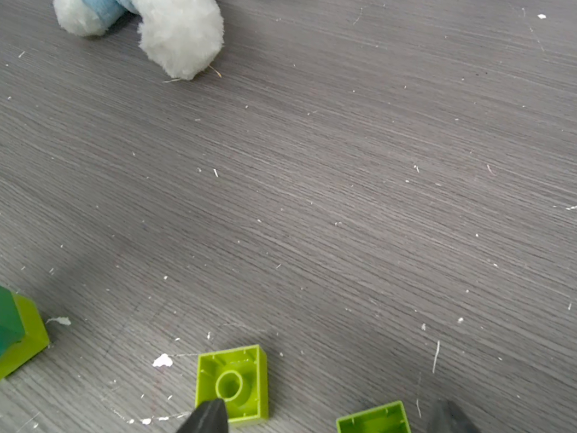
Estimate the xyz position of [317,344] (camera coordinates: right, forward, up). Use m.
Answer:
(0.017, 0.209, -0.067)

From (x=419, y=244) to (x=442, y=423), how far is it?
0.151 metres

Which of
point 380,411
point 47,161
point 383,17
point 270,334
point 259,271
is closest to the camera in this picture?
point 380,411

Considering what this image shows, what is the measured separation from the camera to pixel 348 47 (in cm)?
34.4

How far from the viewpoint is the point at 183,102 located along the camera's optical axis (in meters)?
0.341

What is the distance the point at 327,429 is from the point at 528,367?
0.108m

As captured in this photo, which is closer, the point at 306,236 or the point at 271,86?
the point at 306,236

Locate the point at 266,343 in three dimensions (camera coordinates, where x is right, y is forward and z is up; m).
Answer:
(-0.011, 0.215, -0.067)

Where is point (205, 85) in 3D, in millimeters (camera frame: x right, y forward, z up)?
(-74, 348, 112)

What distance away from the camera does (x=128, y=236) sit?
0.273 meters

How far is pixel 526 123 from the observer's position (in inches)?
10.29

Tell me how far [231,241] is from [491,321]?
0.168m

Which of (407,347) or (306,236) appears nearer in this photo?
(407,347)

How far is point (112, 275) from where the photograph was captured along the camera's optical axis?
0.848 ft

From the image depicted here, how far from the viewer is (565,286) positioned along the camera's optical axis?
0.196m

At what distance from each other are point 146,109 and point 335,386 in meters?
0.272

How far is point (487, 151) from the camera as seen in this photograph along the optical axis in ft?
0.834

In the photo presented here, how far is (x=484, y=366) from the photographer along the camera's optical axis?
184 mm

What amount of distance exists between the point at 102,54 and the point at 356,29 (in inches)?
10.31

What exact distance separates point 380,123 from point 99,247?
221 millimetres

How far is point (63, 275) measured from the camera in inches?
10.50

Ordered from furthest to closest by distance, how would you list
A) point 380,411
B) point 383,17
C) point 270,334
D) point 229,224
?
point 383,17 > point 229,224 > point 270,334 > point 380,411

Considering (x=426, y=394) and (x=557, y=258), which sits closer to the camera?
(x=426, y=394)
